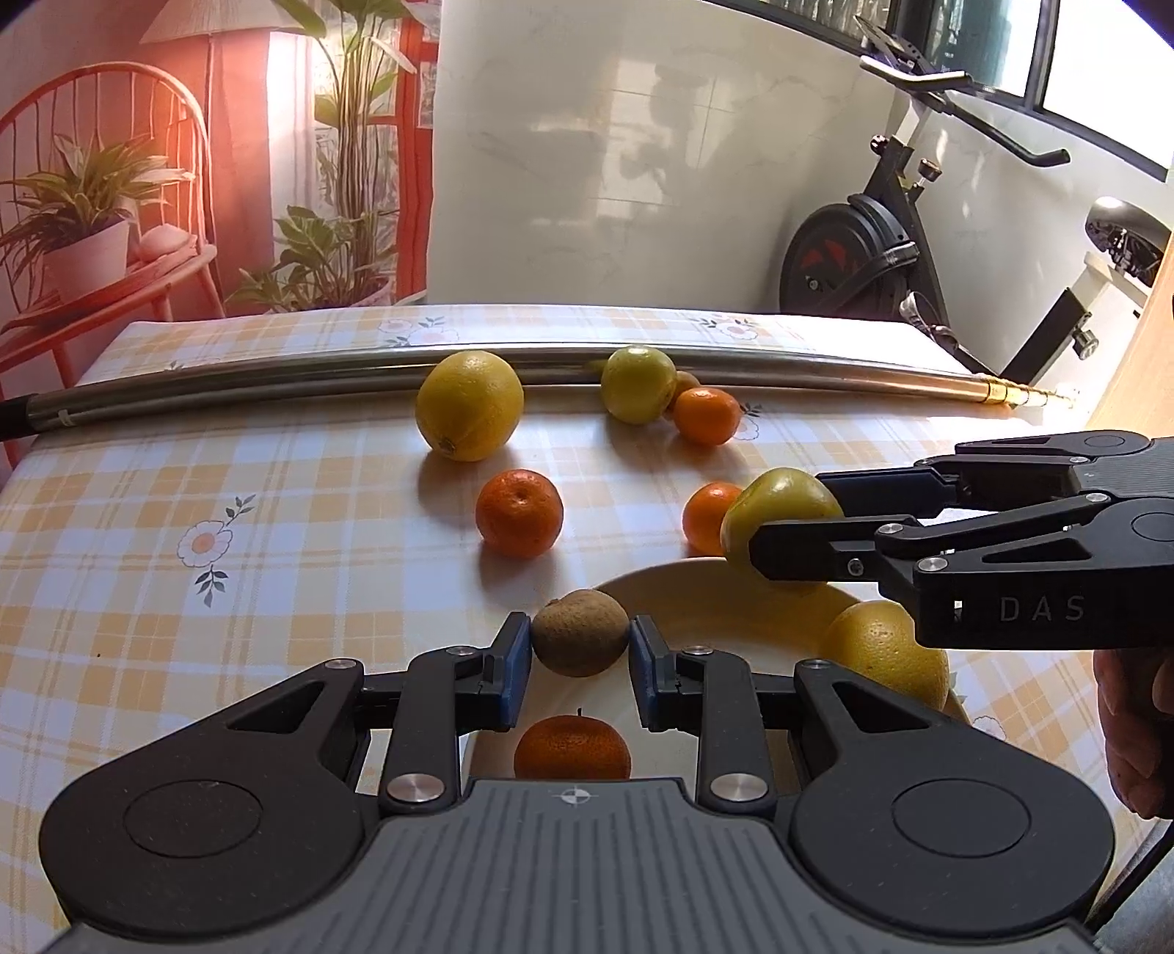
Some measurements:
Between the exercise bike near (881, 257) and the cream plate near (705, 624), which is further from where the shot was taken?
The exercise bike is further.

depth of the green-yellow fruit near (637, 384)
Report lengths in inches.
About 12.3 in.

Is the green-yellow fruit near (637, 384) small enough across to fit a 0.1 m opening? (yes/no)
Yes

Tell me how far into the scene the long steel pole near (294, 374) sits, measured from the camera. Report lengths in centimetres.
I'd say 30.3 cm.

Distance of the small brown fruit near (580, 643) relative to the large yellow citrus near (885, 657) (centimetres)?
Roughly 11.0 cm.

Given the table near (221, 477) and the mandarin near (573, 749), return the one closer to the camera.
The closer one is the mandarin.

